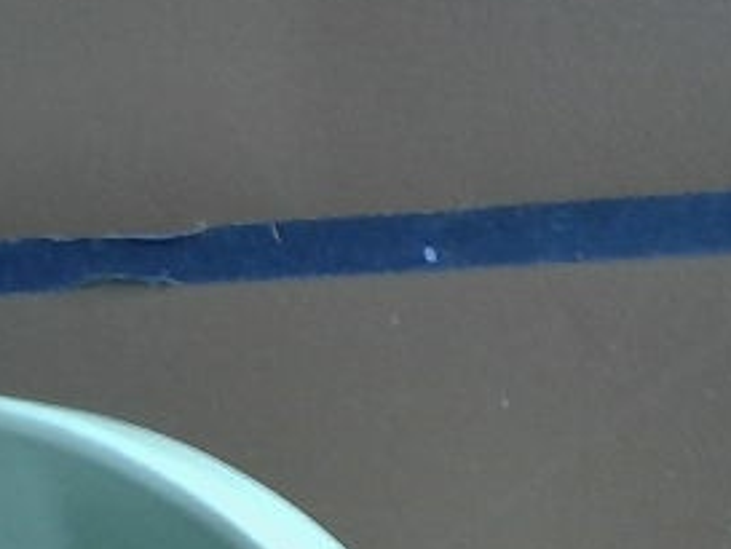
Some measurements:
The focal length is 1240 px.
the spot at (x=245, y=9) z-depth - 21.8 centimeters.
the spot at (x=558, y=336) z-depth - 20.1 centimeters.
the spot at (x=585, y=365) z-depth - 20.0 centimeters.
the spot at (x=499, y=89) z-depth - 20.6 centimeters.
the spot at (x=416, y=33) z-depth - 21.0 centimeters.
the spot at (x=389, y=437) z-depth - 20.7 centimeters.
